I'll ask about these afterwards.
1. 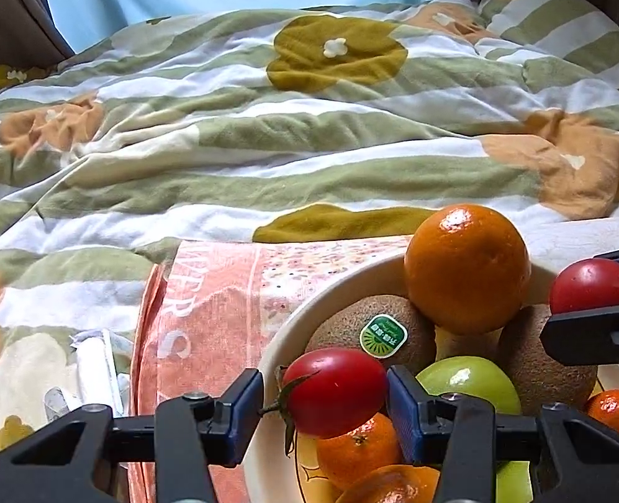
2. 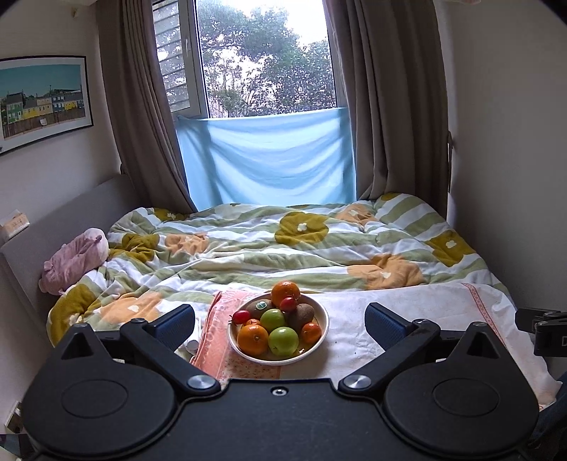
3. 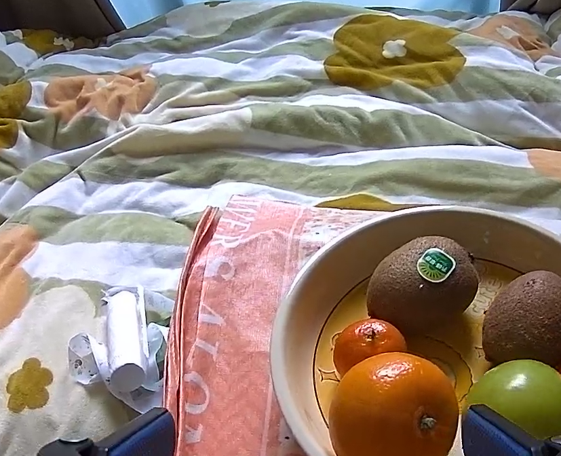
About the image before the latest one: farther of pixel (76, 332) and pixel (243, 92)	Pixel (243, 92).
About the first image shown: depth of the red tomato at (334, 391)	0.140 meters.
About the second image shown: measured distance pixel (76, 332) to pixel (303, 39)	1.826 meters.
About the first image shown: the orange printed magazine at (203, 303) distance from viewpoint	0.274 meters.
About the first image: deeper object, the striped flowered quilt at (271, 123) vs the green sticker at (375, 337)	The striped flowered quilt.
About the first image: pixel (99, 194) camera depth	0.675 meters.
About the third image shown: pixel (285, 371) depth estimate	0.234 meters.
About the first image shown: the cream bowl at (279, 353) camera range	0.211 meters.
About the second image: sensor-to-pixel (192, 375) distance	0.063 meters.
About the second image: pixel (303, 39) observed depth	1.293 meters.
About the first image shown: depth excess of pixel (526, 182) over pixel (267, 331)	0.306 meters.
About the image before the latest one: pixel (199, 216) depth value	1.618 meters.
